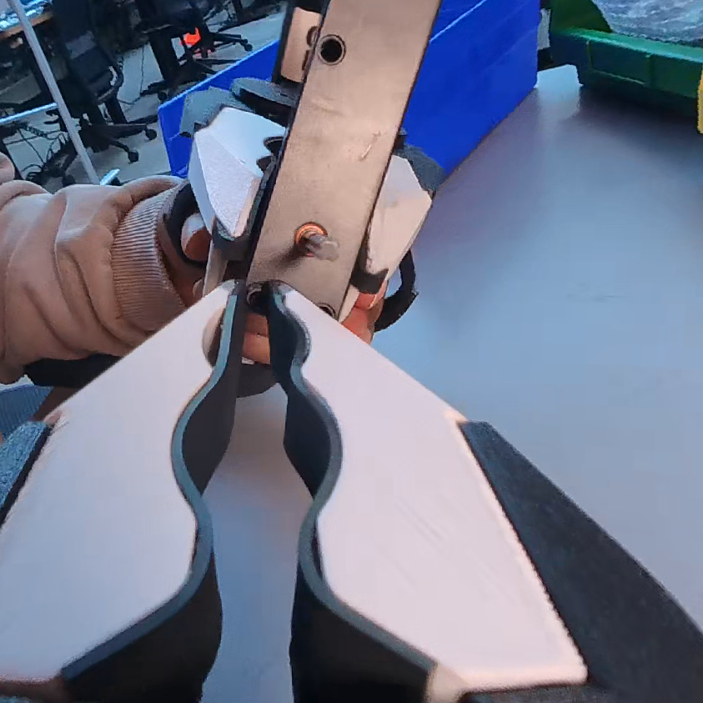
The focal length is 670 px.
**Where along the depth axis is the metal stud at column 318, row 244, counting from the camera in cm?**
The camera is 15.6 centimetres from the metal stud at column 318, row 244.

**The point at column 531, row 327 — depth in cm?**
I'd say 34.6 centimetres.

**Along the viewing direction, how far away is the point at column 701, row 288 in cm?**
About 33.9 centimetres.

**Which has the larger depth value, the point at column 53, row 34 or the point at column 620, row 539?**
It's the point at column 53, row 34.

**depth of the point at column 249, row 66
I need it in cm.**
Estimated at 58.0 centimetres.

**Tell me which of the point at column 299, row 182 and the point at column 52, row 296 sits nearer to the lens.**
The point at column 299, row 182 is nearer the lens.

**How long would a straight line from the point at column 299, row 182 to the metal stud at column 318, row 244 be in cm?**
My estimate is 1.5 centimetres.

